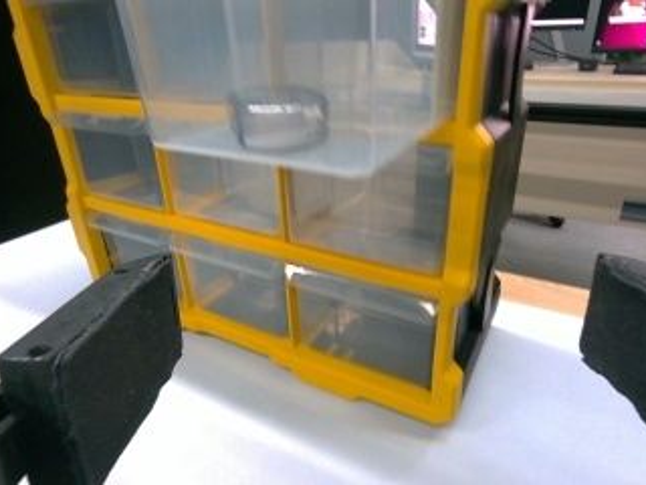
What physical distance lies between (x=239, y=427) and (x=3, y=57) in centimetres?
144.0

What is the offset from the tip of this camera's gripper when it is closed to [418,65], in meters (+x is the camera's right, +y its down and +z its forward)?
(0.029, -0.084, 0.079)

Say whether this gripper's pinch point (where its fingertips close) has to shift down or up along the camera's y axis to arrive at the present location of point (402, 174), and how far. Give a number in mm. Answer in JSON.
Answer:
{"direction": "up", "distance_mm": 46}

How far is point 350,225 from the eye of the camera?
0.29m

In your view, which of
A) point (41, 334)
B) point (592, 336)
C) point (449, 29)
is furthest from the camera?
point (449, 29)

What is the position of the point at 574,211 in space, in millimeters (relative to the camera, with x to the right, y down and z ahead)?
(780, -97, 1324)

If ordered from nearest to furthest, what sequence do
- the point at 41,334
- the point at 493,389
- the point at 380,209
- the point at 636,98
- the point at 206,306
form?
the point at 41,334 → the point at 380,209 → the point at 493,389 → the point at 206,306 → the point at 636,98

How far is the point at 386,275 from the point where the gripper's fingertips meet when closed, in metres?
0.17

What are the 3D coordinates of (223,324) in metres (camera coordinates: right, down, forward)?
(-0.089, 0.073, 0.395)

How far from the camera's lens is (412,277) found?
0.27m

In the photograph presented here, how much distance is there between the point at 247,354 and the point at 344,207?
179mm

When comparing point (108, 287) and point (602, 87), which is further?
point (602, 87)

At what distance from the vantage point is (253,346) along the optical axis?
14.96 inches

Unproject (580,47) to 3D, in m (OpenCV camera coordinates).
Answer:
(0.897, -0.679, 1.482)

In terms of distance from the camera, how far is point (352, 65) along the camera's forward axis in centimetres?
18.8

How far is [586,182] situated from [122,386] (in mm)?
1467

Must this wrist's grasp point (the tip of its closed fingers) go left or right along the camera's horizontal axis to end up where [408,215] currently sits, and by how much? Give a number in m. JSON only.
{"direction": "right", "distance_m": 0.038}

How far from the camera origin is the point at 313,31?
192mm

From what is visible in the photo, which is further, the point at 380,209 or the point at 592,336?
the point at 380,209

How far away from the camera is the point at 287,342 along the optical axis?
1.197 ft

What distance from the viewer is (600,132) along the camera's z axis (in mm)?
1205

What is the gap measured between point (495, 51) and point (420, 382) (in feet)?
0.71

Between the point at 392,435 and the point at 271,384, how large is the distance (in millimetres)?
105

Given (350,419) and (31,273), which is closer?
(350,419)

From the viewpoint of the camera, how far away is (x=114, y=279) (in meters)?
0.08

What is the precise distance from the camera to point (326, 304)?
330 mm

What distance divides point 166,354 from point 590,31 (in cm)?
169.0
